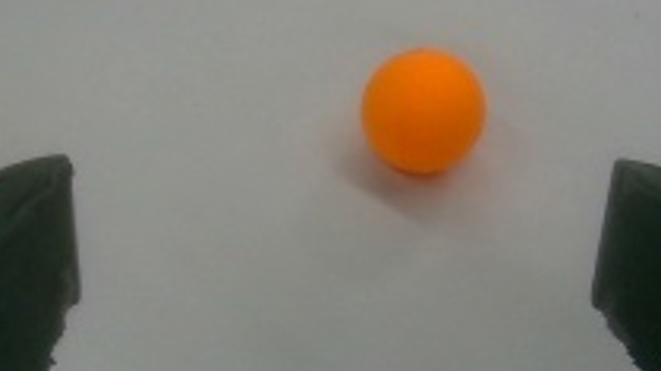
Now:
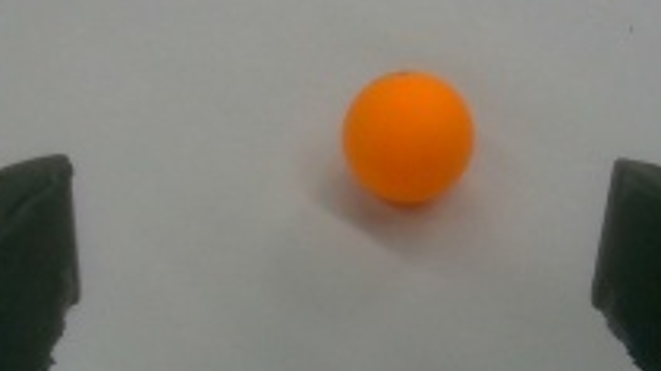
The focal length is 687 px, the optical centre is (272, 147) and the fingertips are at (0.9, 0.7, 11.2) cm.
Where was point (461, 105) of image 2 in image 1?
[473, 81]
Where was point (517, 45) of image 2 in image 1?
[528, 31]
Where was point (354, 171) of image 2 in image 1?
[371, 145]
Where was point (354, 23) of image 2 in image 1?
[370, 11]
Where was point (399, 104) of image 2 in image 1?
[414, 80]
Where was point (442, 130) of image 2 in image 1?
[455, 105]
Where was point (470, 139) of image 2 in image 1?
[482, 114]
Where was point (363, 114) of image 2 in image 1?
[380, 90]
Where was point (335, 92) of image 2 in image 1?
[352, 73]
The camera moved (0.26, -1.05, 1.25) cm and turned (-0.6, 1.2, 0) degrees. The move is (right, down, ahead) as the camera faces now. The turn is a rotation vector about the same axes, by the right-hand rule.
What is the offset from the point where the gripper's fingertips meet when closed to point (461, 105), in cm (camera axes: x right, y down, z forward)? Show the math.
In image 1: (473, 81)
Lens distortion: small
Corrected for the turn = (473, 81) rotated by (0.6, -1.2, 0) degrees = (458, 74)
Parallax in y = 74 − 105 = -31 px
Pixels from centre = 74 − 147 = -73 px
Depth = (focal length × move down − pixels from centre × move ahead) / parallax = (687 × (-1.05) − (-73) × 1.25) / (-31) = (-721.35 − (-91.25)) / (-31) = -630.1 / (-31) = 20.3 cm
Right of the camera = (x − centre x) × depth / focal length = (461 − 272) × 20.3 / 687 = 5.6 cm
Down from the camera = (y − centre y) × depth / focal length = (105 − 147) × 20.3 / 687 = -1.2 cm
Offset = (right, down, depth) − fingertips = (5.6, -1.2, 20.3) − (0.9, 0.7, 11.2) = (4.7, -1.9, 9.1) cm
Would closing now pinch that exact spot? no
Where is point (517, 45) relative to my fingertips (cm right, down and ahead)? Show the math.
In image 1: (528, 31)
Lens distortion: small
Corrected for the turn = (528, 31) rotated by (0.6, -1.2, 0) degrees = (512, 24)
Parallax in y = 24 − 45 = -21 px
Pixels from centre = 24 − 147 = -123 px
Depth = (focal length × move down − pixels from centre × move ahead) / parallax = (687 × (-1.05) − (-123) × 1.25) / (-21) = (-721.35 − (-153.75)) / (-21) = -567.6 / (-21) = 27.0 cm
Right of the camera = (x − centre x) × depth / focal length = (517 − 272) × 27.0 / 687 = 9.6 cm
Down from the camera = (y − centre y) × depth / focal length = (45 − 147) × 27.0 / 687 = -4.0 cm
Offset = (right, down, depth) − fingertips = (9.6, -4.0, 27.0) − (0.9, 0.7, 11.2) = (8.7, -4.7, 15.8) cm
Would closing now pinch that exact spot? no
